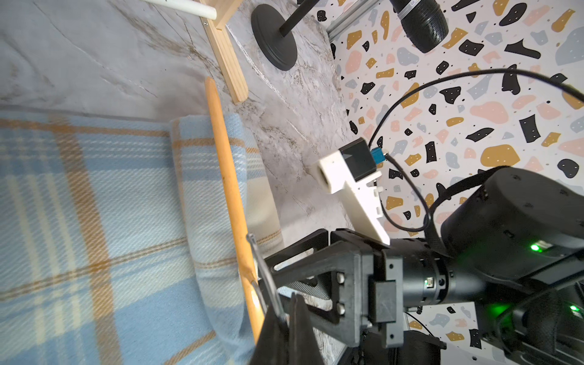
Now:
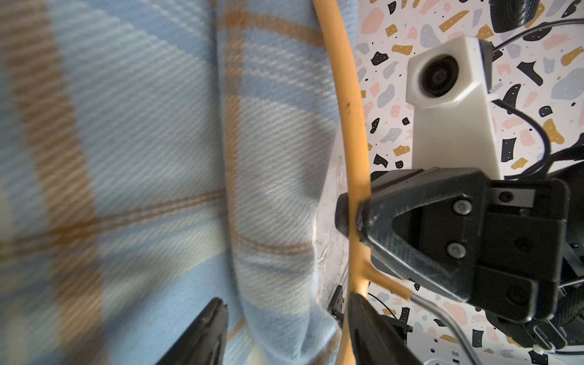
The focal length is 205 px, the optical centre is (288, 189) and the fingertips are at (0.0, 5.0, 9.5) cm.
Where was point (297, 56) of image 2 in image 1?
[208, 153]
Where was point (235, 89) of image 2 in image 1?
[180, 178]
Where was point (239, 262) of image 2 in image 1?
[198, 279]
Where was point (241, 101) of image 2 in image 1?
[183, 184]
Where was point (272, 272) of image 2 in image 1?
[214, 281]
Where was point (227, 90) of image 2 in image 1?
[178, 179]
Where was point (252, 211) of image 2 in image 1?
[195, 244]
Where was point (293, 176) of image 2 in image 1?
[215, 218]
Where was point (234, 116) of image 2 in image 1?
[182, 193]
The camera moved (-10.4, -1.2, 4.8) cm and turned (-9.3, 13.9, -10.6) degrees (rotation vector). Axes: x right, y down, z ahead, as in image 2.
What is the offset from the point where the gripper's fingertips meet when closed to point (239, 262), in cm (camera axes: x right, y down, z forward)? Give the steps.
Same point in image 1: (198, 279)
Lens distortion: small
With the camera's turn undone = (198, 279) rotated by (9.3, -13.9, 10.6) degrees = (123, 228)
Shift in x = 123 − 239 = -116 px
Pixels from centre = 123 − 288 = -165 px
Depth = (focal length × move right − pixels from centre × move ahead) ÷ shift = (205 × (-10.4) − (-165) × 4.8) ÷ (-116) = (-2132 − (-792)) ÷ (-116) = -1340 ÷ (-116) = 11.6 cm
Right of the camera ≈ -2.8 cm
Down from the camera ≈ 3.8 cm
Offset = (right, down, depth) − fingertips = (-2.8, 3.8, 11.6) − (0.0, 5.0, 9.5) = (-2.8, -1.2, 2.1) cm
If I closed now, would that point be between the fingertips? no
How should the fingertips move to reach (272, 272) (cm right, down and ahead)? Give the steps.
Same point in image 1: (214, 281)
Lens distortion: small
With the camera's turn undone = (214, 281) rotated by (9.3, -13.9, 10.6) degrees = (143, 232)
Shift in x = 143 − 272 = -129 px
Pixels from centre = 143 − 288 = -145 px
Depth = (focal length × move right − pixels from centre × move ahead) ÷ shift = (205 × (-10.4) − (-145) × 4.8) ÷ (-129) = (-2132 − (-696)) ÷ (-129) = -1436 ÷ (-129) = 11.1 cm
Right of the camera ≈ -0.9 cm
Down from the camera ≈ 4.2 cm
Offset = (right, down, depth) − fingertips = (-0.9, 4.2, 11.1) − (0.0, 5.0, 9.5) = (-0.9, -0.8, 1.6) cm
If I closed now, would that point be between the fingertips? no
